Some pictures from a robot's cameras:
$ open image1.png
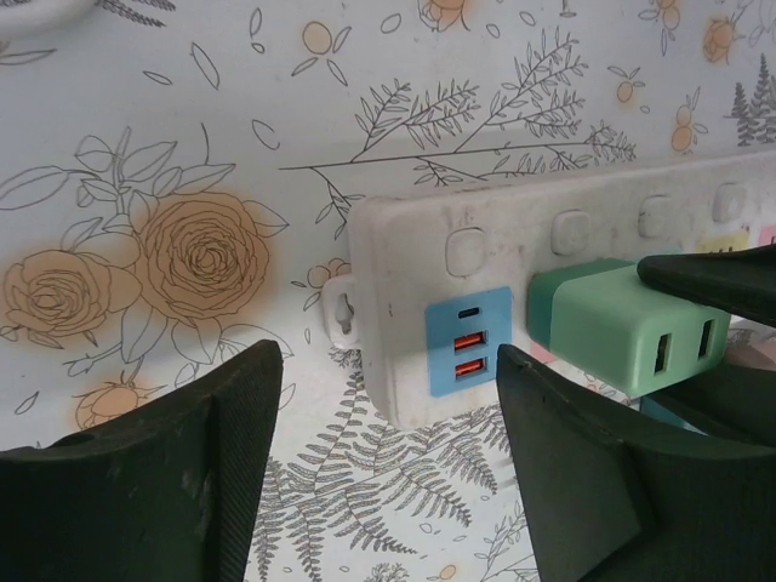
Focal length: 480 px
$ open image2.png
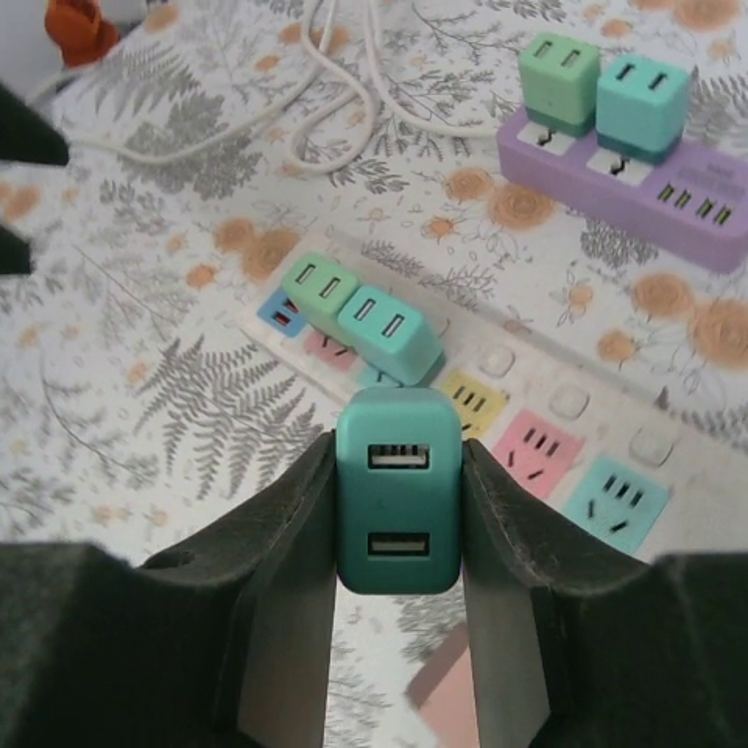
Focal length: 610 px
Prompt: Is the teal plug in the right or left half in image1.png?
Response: right

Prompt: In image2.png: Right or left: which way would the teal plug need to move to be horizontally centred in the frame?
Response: left

